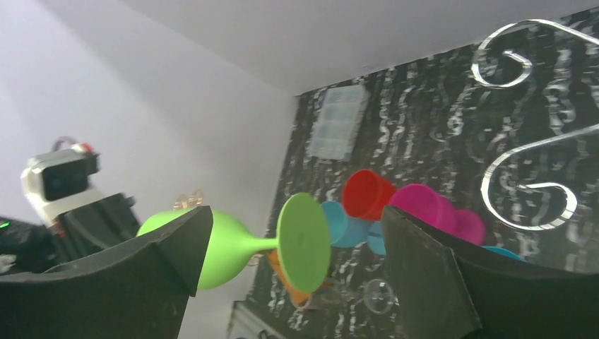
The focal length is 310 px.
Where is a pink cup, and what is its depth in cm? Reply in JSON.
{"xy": [417, 199], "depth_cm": 46.4}
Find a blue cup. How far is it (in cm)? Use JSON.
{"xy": [348, 229], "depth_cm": 53.2}
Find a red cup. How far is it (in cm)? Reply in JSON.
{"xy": [369, 190], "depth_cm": 56.1}
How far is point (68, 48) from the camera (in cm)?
72.4
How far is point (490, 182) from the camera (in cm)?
52.2
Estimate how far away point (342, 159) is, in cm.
80.1
